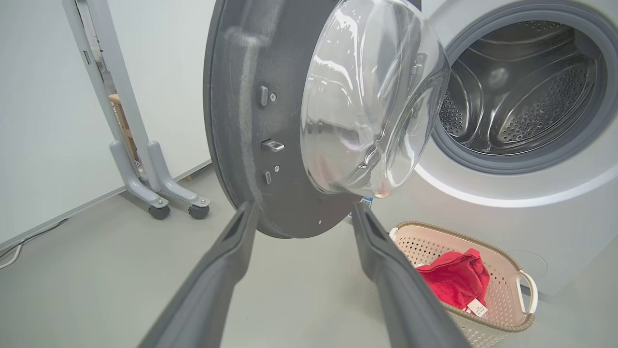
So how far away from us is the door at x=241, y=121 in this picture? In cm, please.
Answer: about 19.5 cm
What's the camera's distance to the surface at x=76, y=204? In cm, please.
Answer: about 65.5 cm
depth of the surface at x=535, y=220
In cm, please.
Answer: about 50.7 cm
